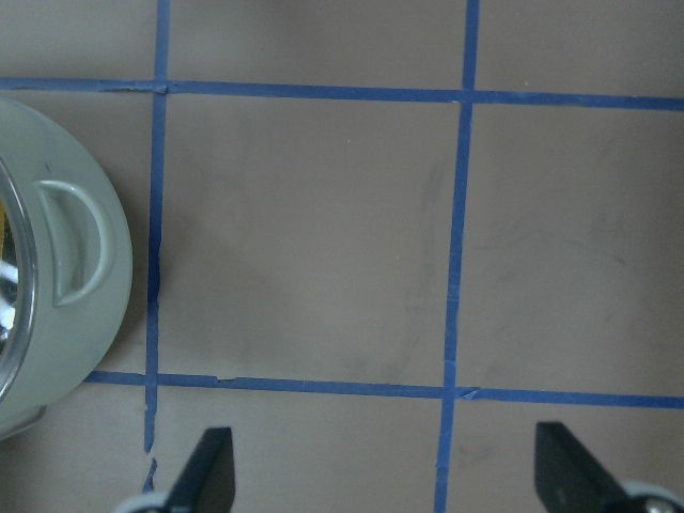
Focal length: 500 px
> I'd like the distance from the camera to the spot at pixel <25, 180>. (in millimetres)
Looks like 270 mm.
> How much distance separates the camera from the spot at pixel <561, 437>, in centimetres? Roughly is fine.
It's about 13 cm away.
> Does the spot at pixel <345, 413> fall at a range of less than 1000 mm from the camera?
yep
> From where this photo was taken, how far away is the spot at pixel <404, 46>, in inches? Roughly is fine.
15 in or so.
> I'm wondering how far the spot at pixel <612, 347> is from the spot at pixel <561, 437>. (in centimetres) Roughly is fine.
I get 31 cm.
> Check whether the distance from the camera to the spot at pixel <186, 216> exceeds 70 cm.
nope
